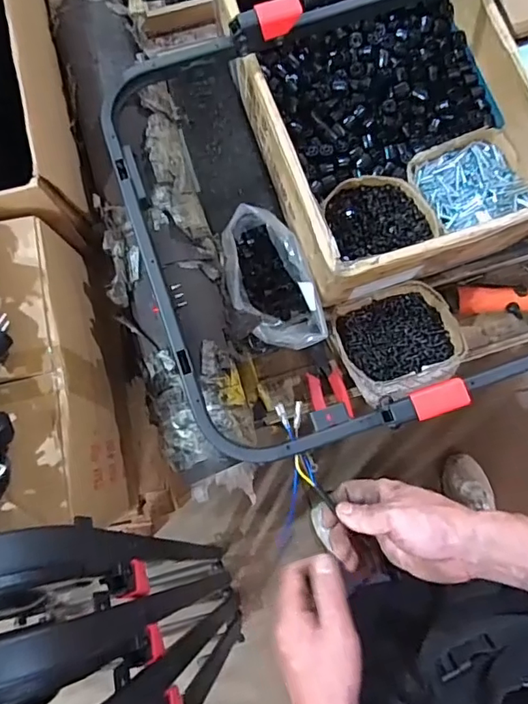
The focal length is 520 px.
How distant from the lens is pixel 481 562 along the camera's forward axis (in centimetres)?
48.9

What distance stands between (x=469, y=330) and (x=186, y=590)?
2.783 feet

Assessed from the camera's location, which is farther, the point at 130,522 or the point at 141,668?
the point at 130,522

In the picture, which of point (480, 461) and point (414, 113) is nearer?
point (414, 113)

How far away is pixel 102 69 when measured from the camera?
0.635 meters

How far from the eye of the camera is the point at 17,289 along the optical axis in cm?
54.6

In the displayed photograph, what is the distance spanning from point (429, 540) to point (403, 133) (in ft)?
1.908

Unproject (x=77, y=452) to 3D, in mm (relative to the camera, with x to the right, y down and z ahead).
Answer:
(-188, 99, 541)

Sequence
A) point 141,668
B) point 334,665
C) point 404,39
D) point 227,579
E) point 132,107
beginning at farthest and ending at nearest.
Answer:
1. point 227,579
2. point 404,39
3. point 132,107
4. point 141,668
5. point 334,665

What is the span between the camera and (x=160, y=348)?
1.971ft

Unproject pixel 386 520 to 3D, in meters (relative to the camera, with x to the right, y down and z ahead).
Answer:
(0.117, 0.159, 0.525)

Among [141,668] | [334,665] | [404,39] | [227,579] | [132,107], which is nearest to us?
[334,665]

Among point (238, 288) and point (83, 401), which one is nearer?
point (83, 401)

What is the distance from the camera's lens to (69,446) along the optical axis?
1.726 ft

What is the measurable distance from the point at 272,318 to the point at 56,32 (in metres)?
0.492

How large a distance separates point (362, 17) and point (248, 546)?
122.0 centimetres

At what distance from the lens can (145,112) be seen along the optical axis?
62.9cm

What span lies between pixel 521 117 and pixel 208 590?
1.156 m

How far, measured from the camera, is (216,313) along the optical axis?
0.650 metres

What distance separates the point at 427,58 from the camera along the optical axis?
0.755 metres

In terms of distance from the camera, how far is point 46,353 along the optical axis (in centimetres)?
53.7

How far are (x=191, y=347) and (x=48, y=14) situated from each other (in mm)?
508

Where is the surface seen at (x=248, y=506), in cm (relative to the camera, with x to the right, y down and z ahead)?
(-4.1, 39.7, 141.8)
